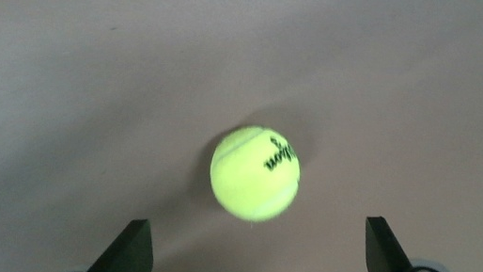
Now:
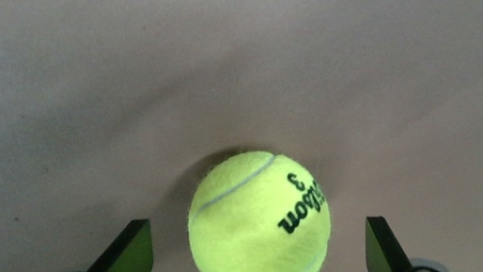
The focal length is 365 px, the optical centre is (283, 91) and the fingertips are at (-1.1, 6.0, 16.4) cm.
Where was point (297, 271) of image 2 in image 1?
[277, 193]
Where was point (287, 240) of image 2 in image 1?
[269, 174]
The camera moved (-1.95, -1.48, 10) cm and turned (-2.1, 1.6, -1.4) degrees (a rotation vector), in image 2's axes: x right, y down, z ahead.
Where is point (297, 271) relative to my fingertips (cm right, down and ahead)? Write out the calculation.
Same point in image 1: (277, 193)
Lens distortion: small
Without the rotation = (277, 193) rotated by (2.1, -1.6, 1.4) degrees = (265, 179)
Parallax in y = 179 - 271 = -92 px
Pixels from centre = 179 - 91 = 88 px
Depth = (focal length * move down - pixels from centre * move ahead) / parallax = (365 * (-1.48) - 88 * 10) / (-92) = (-540.2 - 880) / (-92) = -1420.2 / (-92) = 15.4 cm
Right of the camera = (x - centre x) * depth / focal length = (297 - 283) * 15.4 / 365 = 0.6 cm
Down from the camera = (y - centre y) * depth / focal length = (271 - 91) * 15.4 / 365 = 7.6 cm
From the fingertips = (right, down, depth) - fingertips = (0.6, 7.6, 15.4) - (-1.1, 6.0, 16.4) = (1.7, 1.6, -1.0) cm
Between the fingers? maybe
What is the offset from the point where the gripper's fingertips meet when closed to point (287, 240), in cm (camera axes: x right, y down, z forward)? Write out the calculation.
Same point in image 1: (269, 174)
Lens distortion: small
Without the rotation = (269, 174) rotated by (2.1, -1.6, 1.4) degrees = (257, 160)
Parallax in y = 160 - 240 = -80 px
Pixels from centre = 160 - 91 = 69 px
Depth = (focal length * move down - pixels from centre * move ahead) / parallax = (365 * (-1.48) - 69 * 10) / (-80) = (-540.2 - 690) / (-80) = -1230.2 / (-80) = 15.4 cm
Right of the camera = (x - centre x) * depth / focal length = (287 - 283) * 15.4 / 365 = 0.2 cm
Down from the camera = (y - centre y) * depth / focal length = (240 - 91) * 15.4 / 365 = 6.3 cm
From the fingertips = (right, down, depth) - fingertips = (0.2, 6.3, 15.4) - (-1.1, 6.0, 16.4) = (1.3, 0.3, -1.0) cm
Between the fingers? yes
